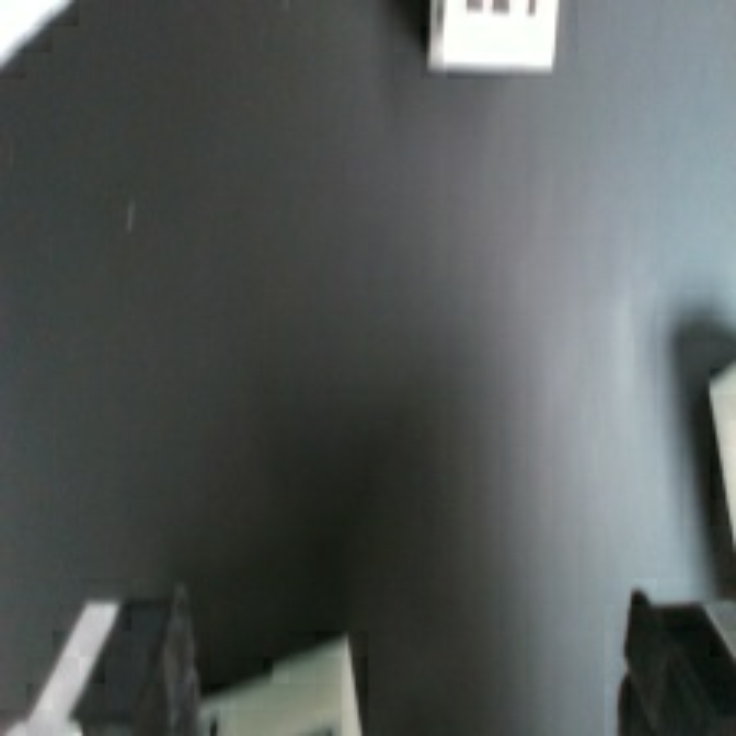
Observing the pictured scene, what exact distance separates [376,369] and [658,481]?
111mm

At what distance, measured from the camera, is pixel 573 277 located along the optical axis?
18.6 centimetres

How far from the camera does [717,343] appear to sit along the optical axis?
0.629 ft

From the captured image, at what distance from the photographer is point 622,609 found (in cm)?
20.7

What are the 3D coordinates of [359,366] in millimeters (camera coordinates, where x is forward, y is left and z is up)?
(189, 5, -1)

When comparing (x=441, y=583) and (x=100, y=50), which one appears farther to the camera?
(x=441, y=583)

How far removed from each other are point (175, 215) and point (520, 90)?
0.393 ft

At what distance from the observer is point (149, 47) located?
0.558ft

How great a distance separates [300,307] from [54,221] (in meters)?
0.085

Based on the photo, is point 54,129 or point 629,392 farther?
point 629,392

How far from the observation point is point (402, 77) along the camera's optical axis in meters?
0.174

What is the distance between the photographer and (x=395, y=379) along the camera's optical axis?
0.623 feet

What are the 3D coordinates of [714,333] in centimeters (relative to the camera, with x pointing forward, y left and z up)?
(19.1, -12.5, 0.6)

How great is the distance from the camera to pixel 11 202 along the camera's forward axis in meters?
0.176

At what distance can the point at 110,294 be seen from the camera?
18.2 cm

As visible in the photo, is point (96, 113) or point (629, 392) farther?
point (629, 392)

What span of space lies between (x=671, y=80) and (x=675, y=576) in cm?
10.7
